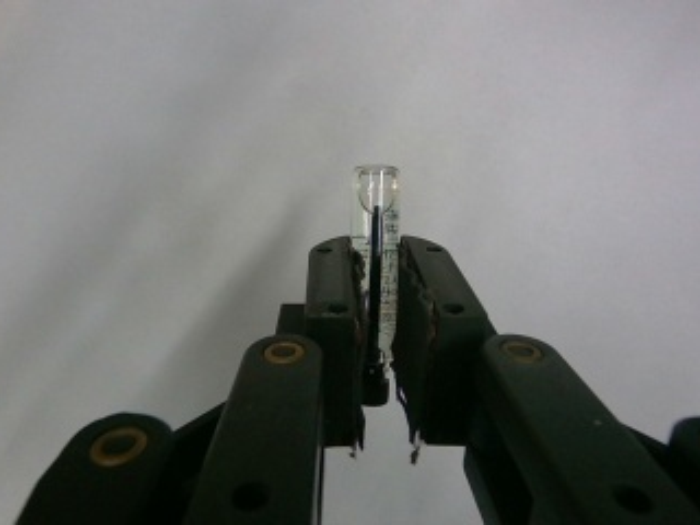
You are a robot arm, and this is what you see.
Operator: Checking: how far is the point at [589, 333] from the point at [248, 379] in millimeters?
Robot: about 143 millimeters
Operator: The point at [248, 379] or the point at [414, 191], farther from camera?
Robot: the point at [414, 191]
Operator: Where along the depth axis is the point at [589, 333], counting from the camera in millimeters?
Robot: about 169 millimeters
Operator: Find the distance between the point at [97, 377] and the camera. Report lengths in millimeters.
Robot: about 164 millimeters
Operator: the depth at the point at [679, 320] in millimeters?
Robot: about 171 millimeters
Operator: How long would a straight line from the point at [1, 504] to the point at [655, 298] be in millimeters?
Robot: about 241 millimeters
